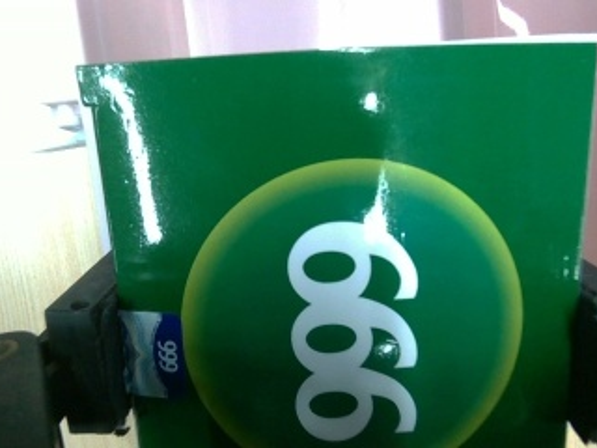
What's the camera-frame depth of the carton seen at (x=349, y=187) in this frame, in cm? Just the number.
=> 6.4
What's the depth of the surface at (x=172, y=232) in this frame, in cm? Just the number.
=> 6.7
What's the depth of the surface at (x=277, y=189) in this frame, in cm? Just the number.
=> 6.5
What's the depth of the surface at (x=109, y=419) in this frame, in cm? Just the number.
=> 7.0
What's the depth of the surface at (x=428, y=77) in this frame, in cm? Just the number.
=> 6.1
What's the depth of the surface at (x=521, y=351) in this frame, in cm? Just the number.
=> 7.0
